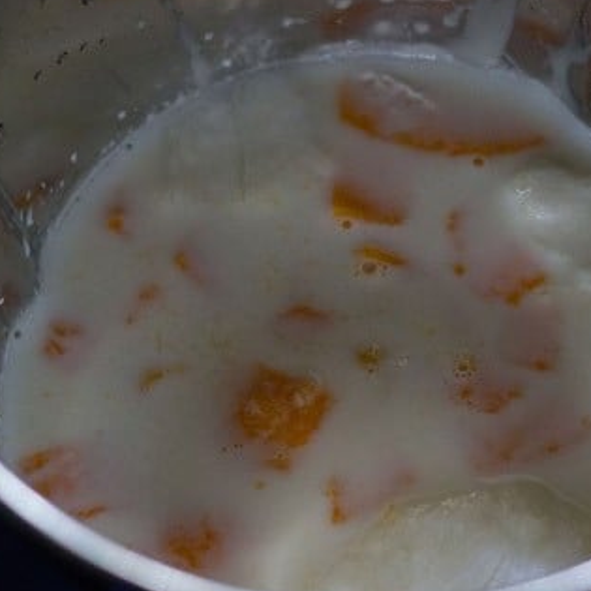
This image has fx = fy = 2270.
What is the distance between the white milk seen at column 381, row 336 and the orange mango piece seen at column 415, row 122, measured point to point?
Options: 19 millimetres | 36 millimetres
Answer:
36 millimetres
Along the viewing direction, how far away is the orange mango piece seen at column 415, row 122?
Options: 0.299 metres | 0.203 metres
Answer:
0.299 metres
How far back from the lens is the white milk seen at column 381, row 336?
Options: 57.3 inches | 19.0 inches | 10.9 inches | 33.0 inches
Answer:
10.9 inches
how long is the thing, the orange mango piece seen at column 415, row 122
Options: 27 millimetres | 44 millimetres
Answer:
27 millimetres
